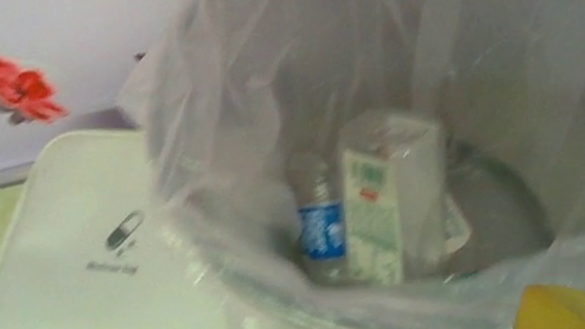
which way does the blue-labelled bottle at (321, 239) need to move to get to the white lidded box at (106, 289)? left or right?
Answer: left
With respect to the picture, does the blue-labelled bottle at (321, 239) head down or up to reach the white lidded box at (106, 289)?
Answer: down
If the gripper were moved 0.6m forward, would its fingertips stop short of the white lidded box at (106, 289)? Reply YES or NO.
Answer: NO.
